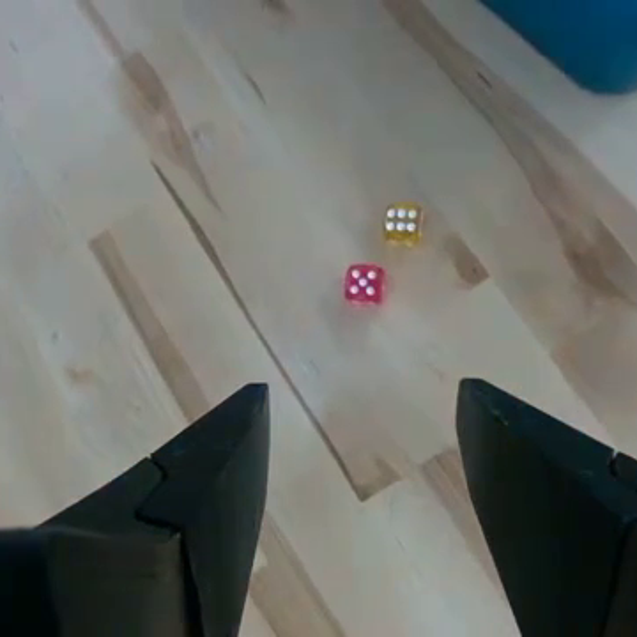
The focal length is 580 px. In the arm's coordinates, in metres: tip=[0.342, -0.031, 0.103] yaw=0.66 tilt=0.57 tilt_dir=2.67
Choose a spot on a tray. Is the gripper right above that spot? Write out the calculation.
Tray: at (607, 38)
Going straight down, the gripper lands at: (429, 406)
Error right in the image: about 0.063 m
Error up in the image: about 0.115 m
Image right, in the arm's axes = (cos(yaw), sin(yaw)) = (cos(0.66), sin(0.66)) = (0.790, 0.613)
Image up, in the arm's axes = (-sin(yaw), cos(yaw)) = (-0.613, 0.790)
Move = error right * image right + error up * image up = 0.063 * (0.790, 0.613) + 0.115 * (-0.613, 0.790) = (-0.021, 0.129) m
Target = tip + move = (0.342, -0.031) + (-0.021, 0.129) = (0.321, 0.098) m
Length of the move = sqrt((-0.021)^2 + 0.129^2) = 0.131 m
Lined up (within 0.02 m)? 0.131 >= 0.02, so no
